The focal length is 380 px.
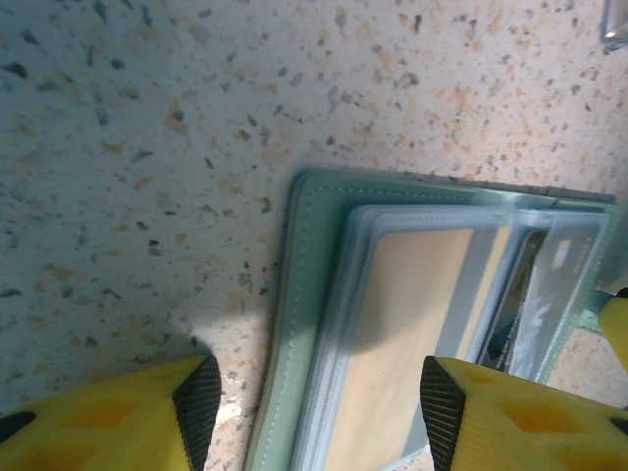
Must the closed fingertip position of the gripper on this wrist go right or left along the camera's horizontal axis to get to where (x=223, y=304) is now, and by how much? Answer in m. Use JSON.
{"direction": "left", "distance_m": 0.022}

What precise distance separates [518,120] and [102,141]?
111 millimetres

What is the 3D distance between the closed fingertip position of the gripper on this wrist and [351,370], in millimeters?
18

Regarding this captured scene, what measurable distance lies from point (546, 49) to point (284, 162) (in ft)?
0.284

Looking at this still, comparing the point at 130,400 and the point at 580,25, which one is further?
the point at 580,25

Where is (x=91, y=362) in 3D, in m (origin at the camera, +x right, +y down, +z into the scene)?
(-0.045, 0.026, 0.077)

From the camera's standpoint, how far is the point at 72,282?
0.070 metres

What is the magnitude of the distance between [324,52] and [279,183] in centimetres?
2.8

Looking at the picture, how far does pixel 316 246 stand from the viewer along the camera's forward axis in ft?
0.301

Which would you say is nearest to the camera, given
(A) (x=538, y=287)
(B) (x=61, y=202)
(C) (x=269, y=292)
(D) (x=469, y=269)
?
(B) (x=61, y=202)

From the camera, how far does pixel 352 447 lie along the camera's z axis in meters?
0.123

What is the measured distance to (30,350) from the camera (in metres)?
0.071

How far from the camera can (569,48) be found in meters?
0.113

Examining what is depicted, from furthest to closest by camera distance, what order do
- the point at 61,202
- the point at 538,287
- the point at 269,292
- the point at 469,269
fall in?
the point at 538,287
the point at 469,269
the point at 269,292
the point at 61,202

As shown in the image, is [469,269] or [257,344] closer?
[257,344]

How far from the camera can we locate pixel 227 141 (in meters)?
0.074

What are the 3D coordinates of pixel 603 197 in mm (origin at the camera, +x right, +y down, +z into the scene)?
(122, -16, 159)

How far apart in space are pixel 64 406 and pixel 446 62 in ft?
0.353

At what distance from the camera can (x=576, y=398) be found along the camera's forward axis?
6.7cm

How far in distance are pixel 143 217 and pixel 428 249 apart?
0.237 ft

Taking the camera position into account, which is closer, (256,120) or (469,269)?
(256,120)

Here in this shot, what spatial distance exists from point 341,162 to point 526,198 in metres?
0.075

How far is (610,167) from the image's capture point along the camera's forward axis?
153 mm

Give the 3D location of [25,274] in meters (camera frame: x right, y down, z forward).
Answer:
(-0.050, 0.007, 0.066)

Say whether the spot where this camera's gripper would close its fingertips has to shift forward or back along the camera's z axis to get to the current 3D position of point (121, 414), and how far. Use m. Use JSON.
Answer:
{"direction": "back", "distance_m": 0.025}

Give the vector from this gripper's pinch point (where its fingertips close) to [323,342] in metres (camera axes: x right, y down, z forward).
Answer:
(0.001, -0.005, 0.009)

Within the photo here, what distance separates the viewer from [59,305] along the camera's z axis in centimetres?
7.0
